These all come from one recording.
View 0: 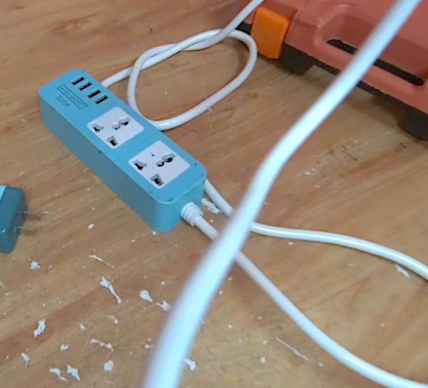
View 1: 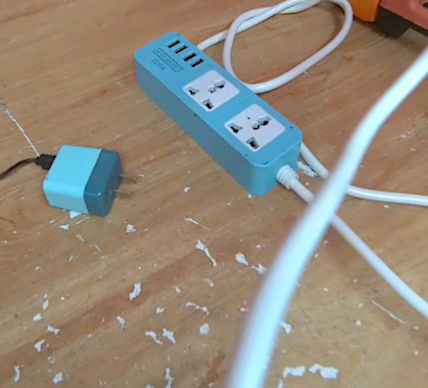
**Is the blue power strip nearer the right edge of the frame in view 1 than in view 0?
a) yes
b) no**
a) yes

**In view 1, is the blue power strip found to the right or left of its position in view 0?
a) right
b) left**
a) right

